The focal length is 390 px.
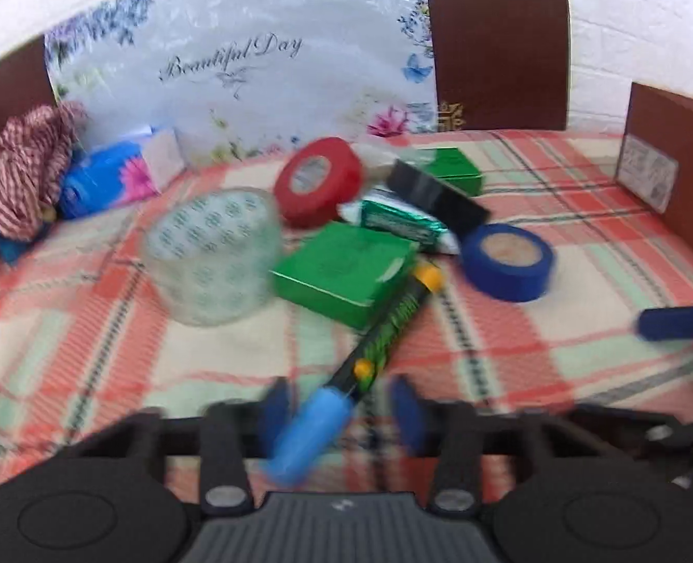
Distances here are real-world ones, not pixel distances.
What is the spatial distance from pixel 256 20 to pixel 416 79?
0.199 m

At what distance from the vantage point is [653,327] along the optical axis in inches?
6.39

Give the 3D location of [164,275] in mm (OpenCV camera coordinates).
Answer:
(-96, -4, 188)

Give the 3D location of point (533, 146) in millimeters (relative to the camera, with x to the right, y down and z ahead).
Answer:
(211, -154, 383)

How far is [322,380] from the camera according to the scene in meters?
0.167

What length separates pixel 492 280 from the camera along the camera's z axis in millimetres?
200

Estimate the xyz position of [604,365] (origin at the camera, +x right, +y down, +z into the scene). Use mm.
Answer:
(127, 40, 156)

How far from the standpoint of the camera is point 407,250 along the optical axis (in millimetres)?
208

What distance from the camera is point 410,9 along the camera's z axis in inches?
14.30

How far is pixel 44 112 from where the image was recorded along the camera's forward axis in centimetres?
28.4

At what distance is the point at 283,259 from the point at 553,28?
478 millimetres

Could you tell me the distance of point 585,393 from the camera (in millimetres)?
145

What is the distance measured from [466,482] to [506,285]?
152 millimetres

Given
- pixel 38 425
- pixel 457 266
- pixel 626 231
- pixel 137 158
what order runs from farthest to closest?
1. pixel 137 158
2. pixel 626 231
3. pixel 457 266
4. pixel 38 425

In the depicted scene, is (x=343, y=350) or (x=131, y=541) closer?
(x=131, y=541)

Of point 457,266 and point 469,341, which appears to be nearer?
point 469,341

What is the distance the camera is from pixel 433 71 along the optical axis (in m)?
0.411

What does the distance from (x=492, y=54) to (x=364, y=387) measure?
1.466ft

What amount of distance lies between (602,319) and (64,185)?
0.495 meters

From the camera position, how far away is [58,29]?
302 mm

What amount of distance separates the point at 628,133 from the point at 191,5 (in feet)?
1.553

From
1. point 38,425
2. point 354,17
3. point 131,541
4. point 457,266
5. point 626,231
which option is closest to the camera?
point 131,541

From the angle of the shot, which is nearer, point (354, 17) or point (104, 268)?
point (104, 268)
